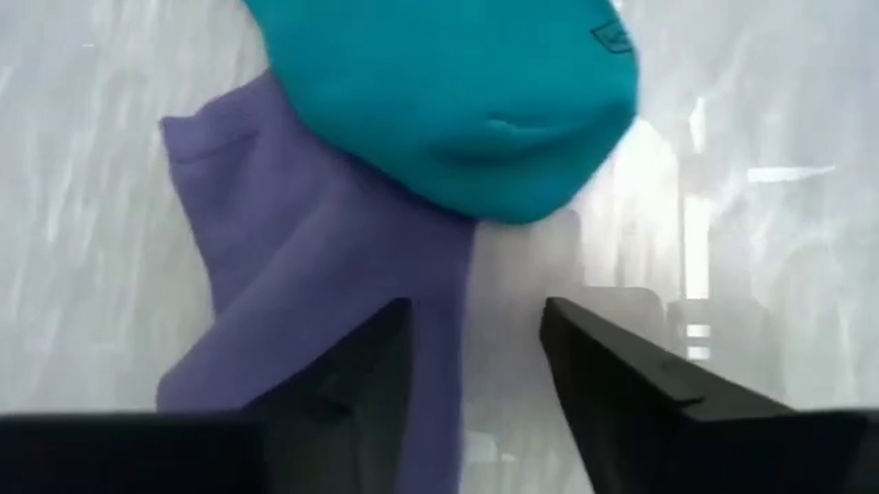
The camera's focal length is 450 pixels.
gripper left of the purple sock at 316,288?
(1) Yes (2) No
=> (2)
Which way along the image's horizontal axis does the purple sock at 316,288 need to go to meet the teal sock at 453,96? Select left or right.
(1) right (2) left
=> (1)
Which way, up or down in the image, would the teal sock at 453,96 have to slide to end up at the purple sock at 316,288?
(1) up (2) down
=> (2)
